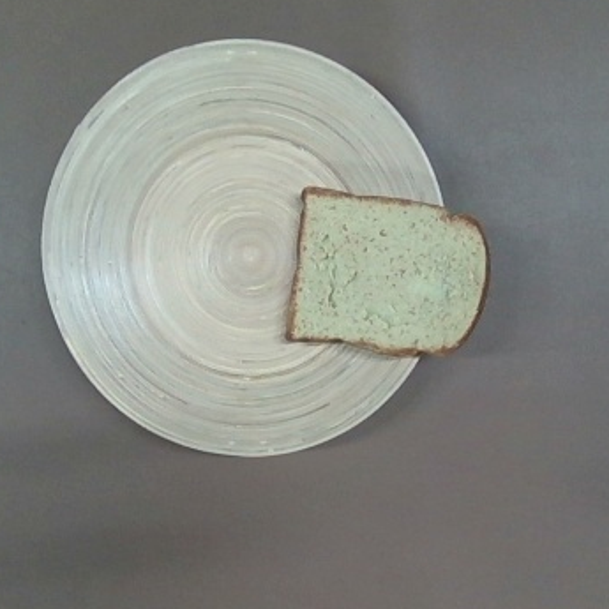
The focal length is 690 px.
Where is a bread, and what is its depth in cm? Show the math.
Pixel: (392, 272)
Edges: (296, 263), (487, 289)
Size in pixels = √((487 - 296)² + (289 - 263)²) = 193 px
Real size ≈ 14.2 cm
Distance from the camera = focal length · real size / size in pixels = 690 · 14.2 / 193 = 50.8 cm
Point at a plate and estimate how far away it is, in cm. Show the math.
Pixel: (172, 203)
Edges: (203, 449), (269, 43)
Size in pixels = √((269 - 203)² + (449 - 43)²) = 411 px
Real size ≈ 30.4 cm
Distance from the camera = focal length · real size / size in pixels = 690 · 30.4 / 411 = 51.0 cm
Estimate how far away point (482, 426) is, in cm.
56.3
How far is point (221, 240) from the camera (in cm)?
53.5
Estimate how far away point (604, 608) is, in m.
0.585
